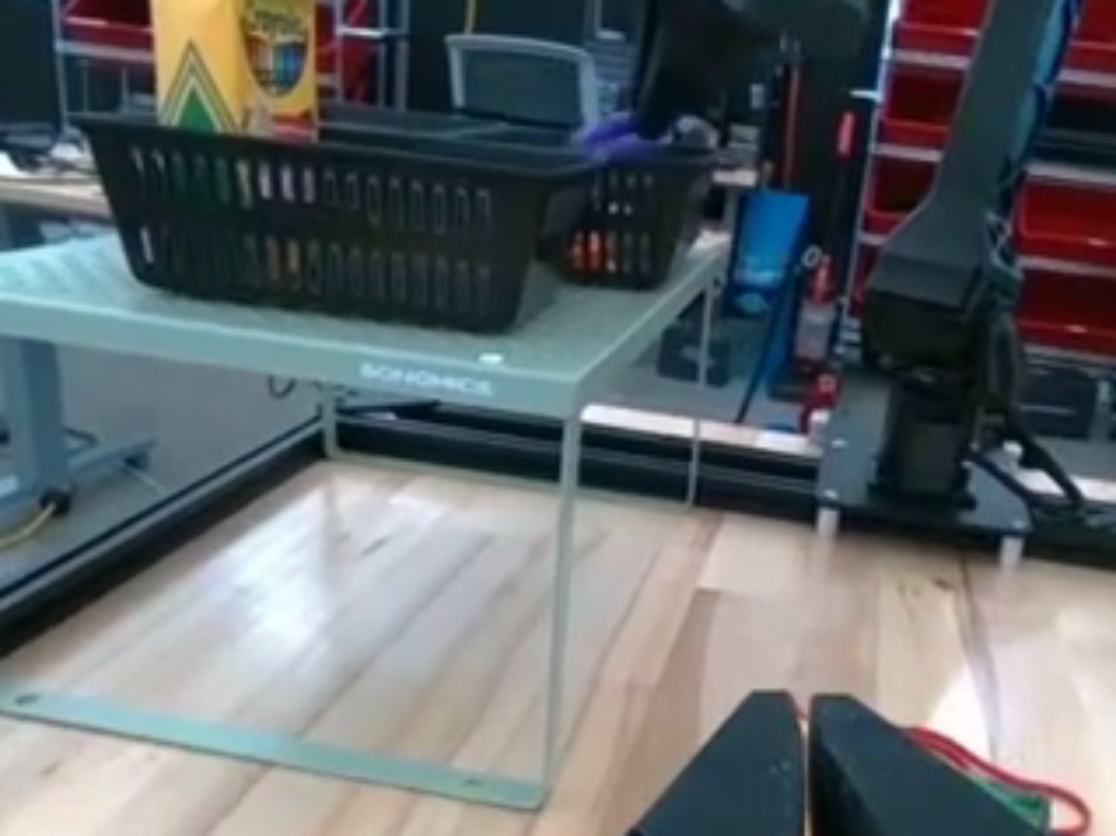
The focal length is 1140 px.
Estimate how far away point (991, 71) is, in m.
0.608
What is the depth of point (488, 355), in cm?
34.6
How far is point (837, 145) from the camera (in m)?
3.615
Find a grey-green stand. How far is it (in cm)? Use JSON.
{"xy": [40, 295], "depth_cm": 35.3}
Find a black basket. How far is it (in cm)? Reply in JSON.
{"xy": [383, 229], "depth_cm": 35.0}
